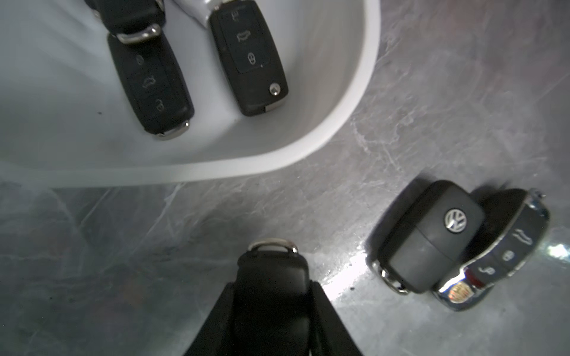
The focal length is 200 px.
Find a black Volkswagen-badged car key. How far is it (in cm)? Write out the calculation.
Position in the image: (250, 60)
Edge pixels: (222, 65), (275, 46)
Apparent size = √((275 - 222)² + (65 - 46)²) = 56 px
True size ≈ 3.4 cm
Depth = focal length × true size / apparent size = 200 × 3.4 / 56 = 12.1 cm
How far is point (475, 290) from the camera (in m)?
0.112
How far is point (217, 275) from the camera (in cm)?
13.1
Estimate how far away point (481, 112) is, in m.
0.133
